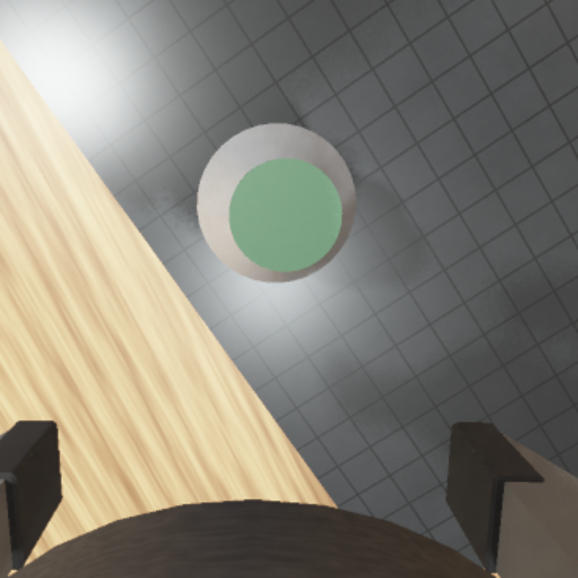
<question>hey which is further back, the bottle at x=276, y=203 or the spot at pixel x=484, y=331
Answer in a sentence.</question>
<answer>I'd go with the spot at pixel x=484, y=331.</answer>
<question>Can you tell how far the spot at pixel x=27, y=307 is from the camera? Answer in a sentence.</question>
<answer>It's about 27.1 cm away.</answer>
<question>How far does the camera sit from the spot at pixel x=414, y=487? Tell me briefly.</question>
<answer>31.2 cm.</answer>
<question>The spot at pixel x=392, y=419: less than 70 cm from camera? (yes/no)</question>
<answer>Yes.</answer>
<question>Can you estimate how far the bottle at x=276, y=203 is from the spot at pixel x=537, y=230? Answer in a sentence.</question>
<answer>That's roughly 19.8 cm.</answer>
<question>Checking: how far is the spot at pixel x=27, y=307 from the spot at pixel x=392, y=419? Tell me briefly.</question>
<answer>About 20.9 cm apart.</answer>
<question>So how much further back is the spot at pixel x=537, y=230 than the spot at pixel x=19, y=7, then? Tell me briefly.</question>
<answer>by 4.6 cm</answer>
